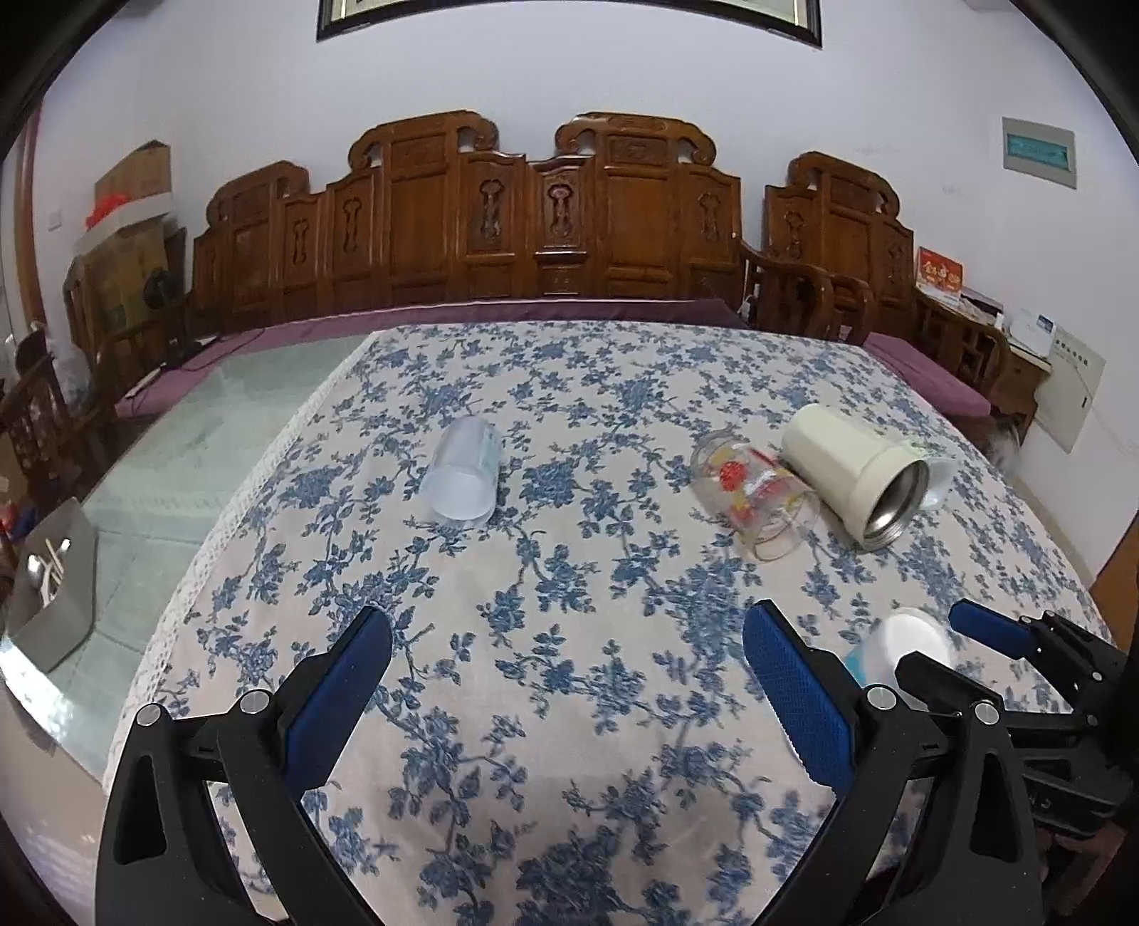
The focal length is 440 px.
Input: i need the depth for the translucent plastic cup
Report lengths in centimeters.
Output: 32.3 cm.
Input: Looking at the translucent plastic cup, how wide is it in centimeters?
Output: 5.4 cm.
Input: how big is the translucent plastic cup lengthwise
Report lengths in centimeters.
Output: 9.3 cm.
